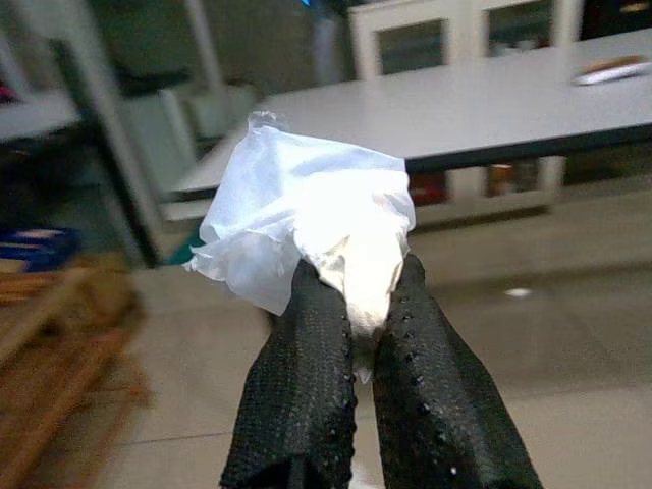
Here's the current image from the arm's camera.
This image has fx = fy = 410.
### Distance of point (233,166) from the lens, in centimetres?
13.5 centimeters

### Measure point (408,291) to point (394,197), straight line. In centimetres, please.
3.6 centimeters

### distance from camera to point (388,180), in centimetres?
11.2 centimeters

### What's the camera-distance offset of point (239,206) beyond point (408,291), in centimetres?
4.3 centimeters

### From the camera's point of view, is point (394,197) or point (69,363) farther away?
point (69,363)

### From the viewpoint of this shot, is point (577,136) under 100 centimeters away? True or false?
true

